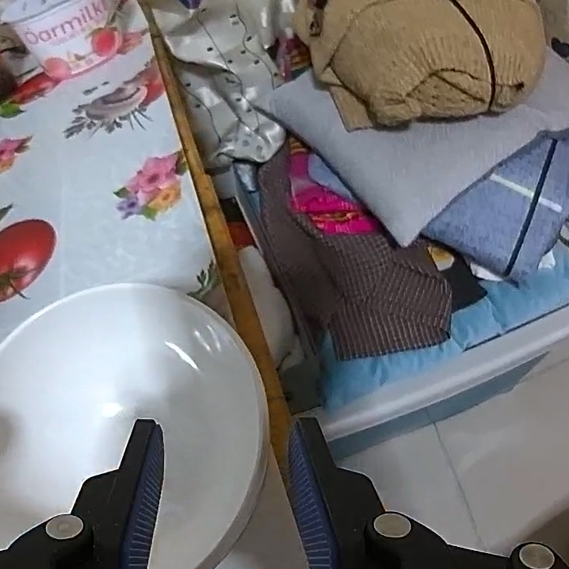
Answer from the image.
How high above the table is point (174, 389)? Its height is 3.7 centimetres.
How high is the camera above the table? It's 18.4 centimetres up.
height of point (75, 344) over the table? It's 4.9 centimetres up.
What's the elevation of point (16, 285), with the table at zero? Its height is 0.0 centimetres.
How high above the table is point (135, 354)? Its height is 4.3 centimetres.
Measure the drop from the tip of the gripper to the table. The drop is 6.0 centimetres.
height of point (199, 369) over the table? It's 4.6 centimetres up.
